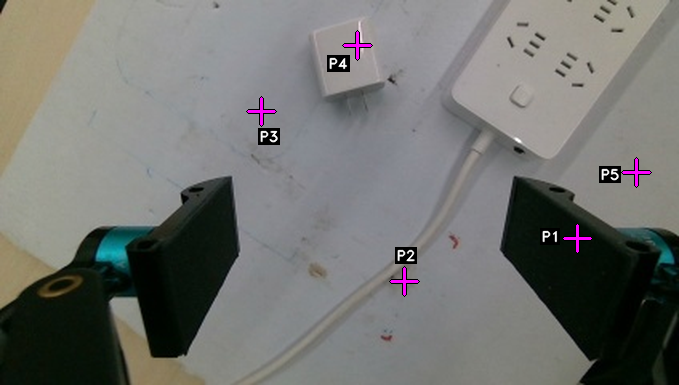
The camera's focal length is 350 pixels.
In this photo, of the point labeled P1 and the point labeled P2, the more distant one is the point labeled P2.
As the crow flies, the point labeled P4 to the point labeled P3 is 9.2 cm.
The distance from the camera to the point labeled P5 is 25.8 cm.
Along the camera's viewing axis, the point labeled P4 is 24.3 cm out.
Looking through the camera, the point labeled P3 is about 27.9 cm away.
